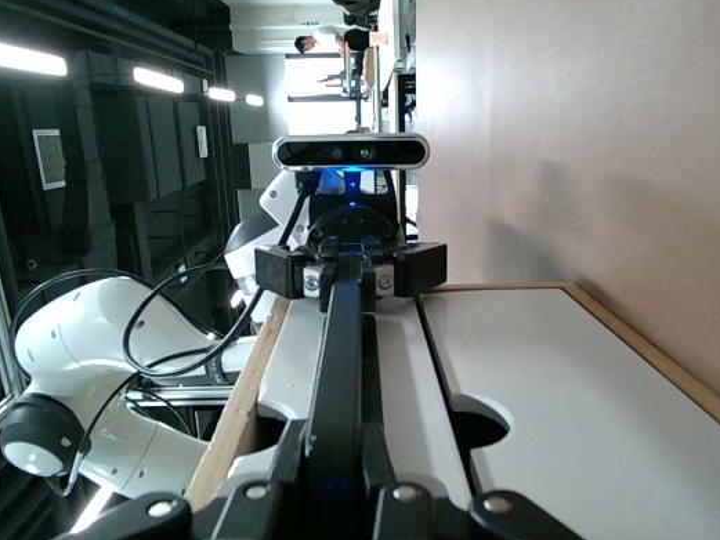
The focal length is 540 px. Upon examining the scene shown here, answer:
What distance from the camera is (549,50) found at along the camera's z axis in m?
0.406

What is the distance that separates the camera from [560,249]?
0.395 meters

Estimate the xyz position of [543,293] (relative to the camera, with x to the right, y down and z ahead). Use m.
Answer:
(0.117, 0.015, 0.338)

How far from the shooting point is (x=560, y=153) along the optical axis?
390 millimetres

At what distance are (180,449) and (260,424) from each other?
577 millimetres

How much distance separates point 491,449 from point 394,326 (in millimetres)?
113

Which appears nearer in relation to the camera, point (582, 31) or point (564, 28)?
point (582, 31)

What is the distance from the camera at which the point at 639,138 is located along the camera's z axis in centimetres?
27.6

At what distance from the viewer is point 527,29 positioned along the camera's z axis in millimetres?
454

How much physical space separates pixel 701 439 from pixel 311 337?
0.569 ft

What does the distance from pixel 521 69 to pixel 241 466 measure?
1.399ft

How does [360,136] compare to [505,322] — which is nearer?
[505,322]

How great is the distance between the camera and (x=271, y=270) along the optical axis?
0.327 m

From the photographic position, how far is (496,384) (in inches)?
8.94

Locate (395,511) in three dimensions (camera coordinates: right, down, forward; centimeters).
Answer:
(0.7, 5.0, 11.0)

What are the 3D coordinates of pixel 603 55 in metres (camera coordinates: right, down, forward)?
(0.147, -0.130, 0.315)

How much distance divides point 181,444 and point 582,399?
2.135 feet

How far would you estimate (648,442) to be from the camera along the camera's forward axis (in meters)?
0.182

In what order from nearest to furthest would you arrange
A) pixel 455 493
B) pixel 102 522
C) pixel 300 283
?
pixel 102 522 < pixel 455 493 < pixel 300 283

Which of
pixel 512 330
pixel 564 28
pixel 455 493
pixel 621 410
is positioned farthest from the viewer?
pixel 564 28

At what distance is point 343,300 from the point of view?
240 millimetres

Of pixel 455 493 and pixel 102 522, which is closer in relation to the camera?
pixel 102 522

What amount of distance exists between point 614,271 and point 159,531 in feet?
0.929
